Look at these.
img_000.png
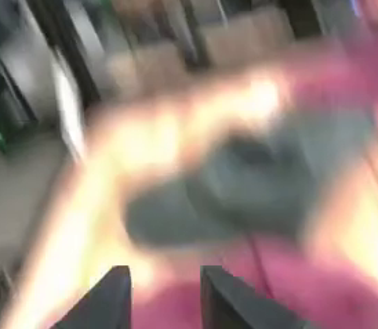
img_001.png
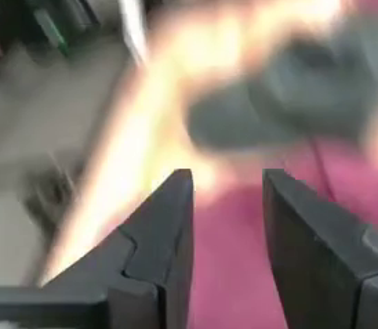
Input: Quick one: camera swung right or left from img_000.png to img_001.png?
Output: left
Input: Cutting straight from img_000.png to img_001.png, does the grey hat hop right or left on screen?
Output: right
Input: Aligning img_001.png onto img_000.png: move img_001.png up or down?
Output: down
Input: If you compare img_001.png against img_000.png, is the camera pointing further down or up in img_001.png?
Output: down
